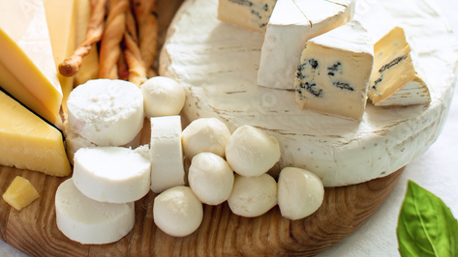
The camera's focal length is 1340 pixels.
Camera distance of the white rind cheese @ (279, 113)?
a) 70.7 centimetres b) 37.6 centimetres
a
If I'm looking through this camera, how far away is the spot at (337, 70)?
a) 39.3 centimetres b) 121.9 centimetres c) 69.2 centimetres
c
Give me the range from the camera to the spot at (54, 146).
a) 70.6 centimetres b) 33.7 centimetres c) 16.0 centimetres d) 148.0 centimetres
a
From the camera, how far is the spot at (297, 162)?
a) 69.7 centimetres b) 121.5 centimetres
a
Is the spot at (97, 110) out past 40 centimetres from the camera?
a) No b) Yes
b
